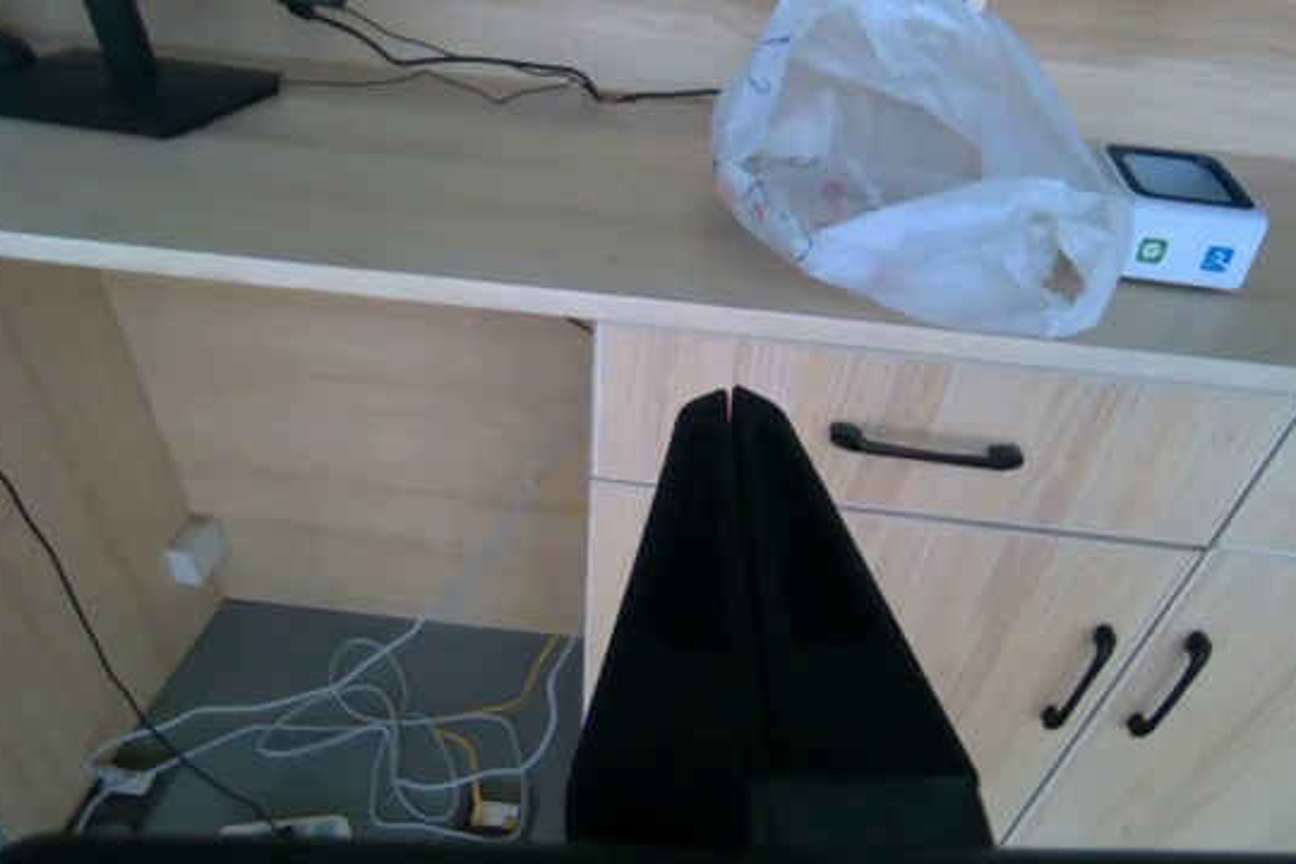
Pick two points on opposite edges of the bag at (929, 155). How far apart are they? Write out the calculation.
Actual size ≈ 27.3 cm
Edge pixels: (739, 76), (1129, 238)
Apparent size = √((1129 − 739)² + (238 − 76)²) = 422 px
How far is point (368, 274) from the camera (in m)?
0.46
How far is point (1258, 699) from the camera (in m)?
0.68
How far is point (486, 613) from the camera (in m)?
1.49
